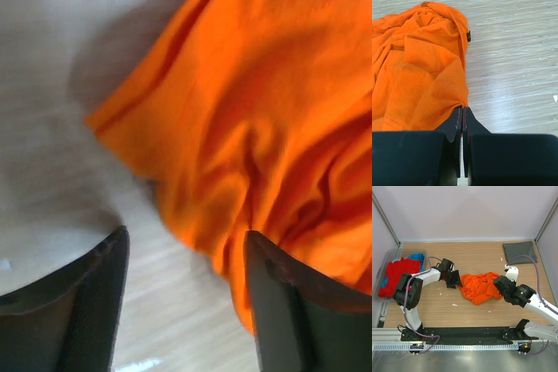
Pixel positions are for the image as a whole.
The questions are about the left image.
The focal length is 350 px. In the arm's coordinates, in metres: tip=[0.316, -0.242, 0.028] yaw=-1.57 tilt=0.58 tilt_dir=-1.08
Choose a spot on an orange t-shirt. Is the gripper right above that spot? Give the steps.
Orange t-shirt: at (309, 128)
Spot straight below the gripper: (185, 230)
Gap right in the picture ≈ 0.043 m
Gap up in the picture ≈ 0.046 m
Picture right, in the arm's axes = (cos(yaw), sin(yaw)) = (cos(-1.57), sin(-1.57)) = (0.001, -1.000)
Picture up, in the arm's axes = (-sin(yaw), cos(yaw)) = (1.000, 0.001)
Move = gap right × picture right + gap up × picture up = 0.043 × (0.001, -1.000) + 0.046 × (1.000, 0.001) = (0.046, -0.043) m
New position = tip + move = (0.316, -0.242) + (0.046, -0.043) = (0.362, -0.285) m
Length of the move = √(0.046² + (-0.043)²) = 0.063 m
Lined up (within 0.02 m)? 0.063 ≥ 0.02, so no
